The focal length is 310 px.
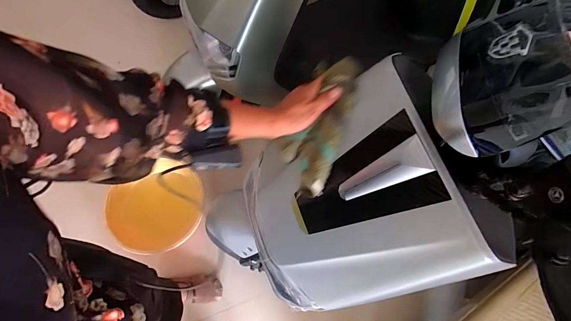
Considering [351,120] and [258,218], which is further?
[258,218]

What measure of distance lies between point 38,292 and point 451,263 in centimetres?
41.5

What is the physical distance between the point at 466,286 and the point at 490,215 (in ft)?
3.27

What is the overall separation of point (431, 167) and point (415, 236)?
0.309ft

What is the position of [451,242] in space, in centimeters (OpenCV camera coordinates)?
(20.5, 10.1, 38.4)

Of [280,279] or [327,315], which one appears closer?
[280,279]

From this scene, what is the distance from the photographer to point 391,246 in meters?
0.44

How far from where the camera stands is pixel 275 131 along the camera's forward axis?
48.7 centimetres

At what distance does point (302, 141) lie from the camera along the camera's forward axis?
1.764 feet

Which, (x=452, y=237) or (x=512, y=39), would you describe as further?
(x=452, y=237)

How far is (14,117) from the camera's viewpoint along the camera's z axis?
216mm

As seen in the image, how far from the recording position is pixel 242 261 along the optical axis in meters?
1.01

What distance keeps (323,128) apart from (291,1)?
16.44 inches

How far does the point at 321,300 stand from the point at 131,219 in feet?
2.97

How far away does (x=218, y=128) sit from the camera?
0.43 m

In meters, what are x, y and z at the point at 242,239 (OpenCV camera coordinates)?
(-0.128, 0.235, 0.921)

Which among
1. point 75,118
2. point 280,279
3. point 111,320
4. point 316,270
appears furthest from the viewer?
point 280,279

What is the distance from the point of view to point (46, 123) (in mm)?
255

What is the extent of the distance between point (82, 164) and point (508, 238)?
52.3cm

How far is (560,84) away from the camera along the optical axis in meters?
0.27

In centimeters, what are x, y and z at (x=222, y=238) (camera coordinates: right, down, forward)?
(-19.5, 24.4, 96.7)

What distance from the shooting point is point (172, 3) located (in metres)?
1.56

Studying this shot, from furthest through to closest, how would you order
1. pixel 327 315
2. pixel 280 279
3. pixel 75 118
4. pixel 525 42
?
1. pixel 327 315
2. pixel 280 279
3. pixel 525 42
4. pixel 75 118
